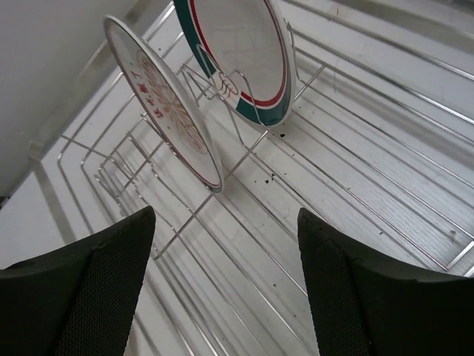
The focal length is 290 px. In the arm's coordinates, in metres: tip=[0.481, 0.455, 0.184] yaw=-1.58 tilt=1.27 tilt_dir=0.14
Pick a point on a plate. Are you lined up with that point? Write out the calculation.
Plate: at (242, 33)
Going straight down, the gripper lands at: (299, 249)
Offset right in the picture ≈ -0.011 m
Offset up in the picture ≈ 0.169 m
Picture right, in the arm's axes = (cos(yaw), sin(yaw)) = (cos(-1.58), sin(-1.58)) = (-0.009, -1.000)
Picture up, in the arm's axes = (-sin(yaw), cos(yaw)) = (1.000, -0.009)
Move = offset right * picture right + offset up * picture up = -0.011 * (-0.009, -1.000) + 0.169 * (1.000, -0.009) = (0.169, 0.009) m
New position = tip + move = (0.481, 0.455) + (0.169, 0.009) = (0.650, 0.464) m
Distance to move = sqrt(0.169^2 + 0.009^2) = 0.169 m
Lined up (within 0.02 m)? 0.169 >= 0.02, so no
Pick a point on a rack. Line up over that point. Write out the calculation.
Rack: at (375, 159)
Going straight down, the gripper lands at: (299, 249)
Offset right in the picture ≈ 0.078 m
Offset up in the picture ≈ 0.078 m
Picture right, in the arm's axes = (cos(yaw), sin(yaw)) = (cos(-1.58), sin(-1.58)) = (-0.009, -1.000)
Picture up, in the arm's axes = (-sin(yaw), cos(yaw)) = (1.000, -0.009)
Move = offset right * picture right + offset up * picture up = 0.078 * (-0.009, -1.000) + 0.078 * (1.000, -0.009) = (0.077, -0.079) m
New position = tip + move = (0.481, 0.455) + (0.077, -0.079) = (0.558, 0.376) m
Distance to move = sqrt(0.077^2 + (-0.079)^2) = 0.110 m
Lined up before moving (within 0.02 m)? 0.110 >= 0.02, so no
